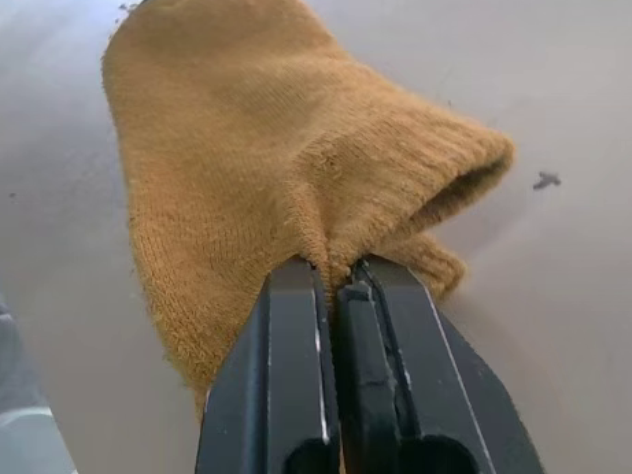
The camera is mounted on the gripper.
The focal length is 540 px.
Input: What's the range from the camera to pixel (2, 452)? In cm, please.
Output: Pixel (2, 452) sits about 32.2 centimeters away.
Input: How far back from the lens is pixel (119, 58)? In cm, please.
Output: It's about 17.6 centimeters away.
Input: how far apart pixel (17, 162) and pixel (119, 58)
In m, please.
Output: It's about 0.150 meters.
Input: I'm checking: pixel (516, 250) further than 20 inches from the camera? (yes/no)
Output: No.
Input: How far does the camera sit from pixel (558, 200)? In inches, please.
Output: Pixel (558, 200) sits about 7.0 inches away.
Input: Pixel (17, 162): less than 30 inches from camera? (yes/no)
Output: Yes.
